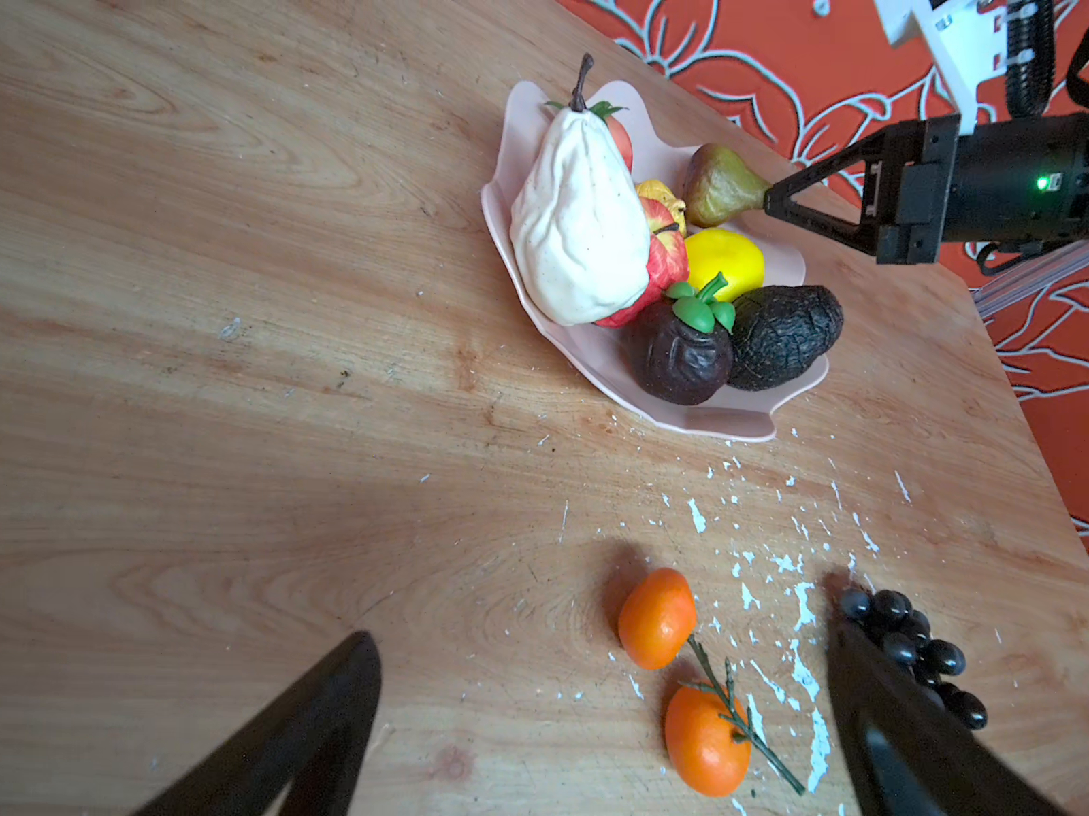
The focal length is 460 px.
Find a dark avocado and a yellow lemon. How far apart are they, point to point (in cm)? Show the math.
Dark avocado: pixel (787, 318), depth ≈ 26.6 cm
Yellow lemon: pixel (719, 250), depth ≈ 30.2 cm
Offset across the image ≈ 5.6 cm
Depth offset = 30.2 - 26.6 = 3.6 cm
Straight-line distance = √(offset across the image² + depth offset²) = √(5.6² + 3.6²) = 6.7 cm
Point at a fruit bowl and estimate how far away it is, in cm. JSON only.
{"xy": [733, 415], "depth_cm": 27.2}
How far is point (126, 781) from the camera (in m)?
0.140
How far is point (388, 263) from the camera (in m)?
0.255
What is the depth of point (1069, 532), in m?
0.553
